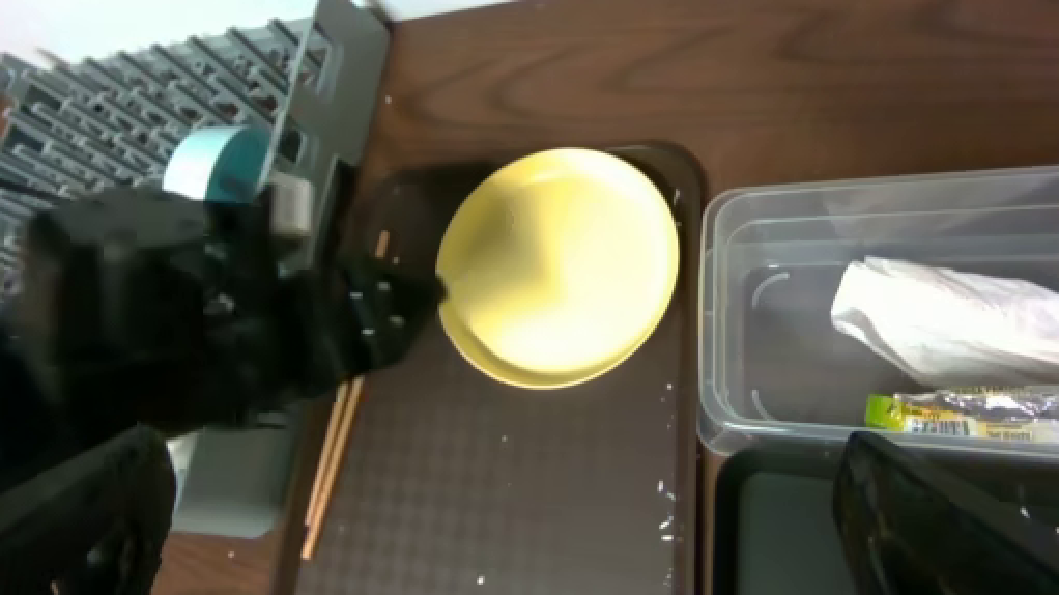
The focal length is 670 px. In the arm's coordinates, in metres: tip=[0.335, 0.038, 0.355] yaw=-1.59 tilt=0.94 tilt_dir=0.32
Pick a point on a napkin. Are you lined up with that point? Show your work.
Napkin: at (979, 316)
Where the gripper would land if lowered straight down: (746, 541)
Offset right in the image ≈ 0.141 m
Offset up in the image ≈ 0.113 m
Image right, in the arm's axes = (cos(yaw), sin(yaw)) = (cos(-1.59), sin(-1.59)) = (-0.019, -1.000)
Image up, in the arm's axes = (-sin(yaw), cos(yaw)) = (1.000, -0.019)
Move = offset right * image right + offset up * image up = 0.141 * (-0.019, -1.000) + 0.113 * (1.000, -0.019) = (0.110, -0.143) m
Target = tip + move = (0.335, 0.038) + (0.110, -0.143) = (0.445, -0.105) m
Distance to move = sqrt(0.110^2 + (-0.143)^2) = 0.180 m
Lined up (within 0.02 m)? 0.180 >= 0.02, so no
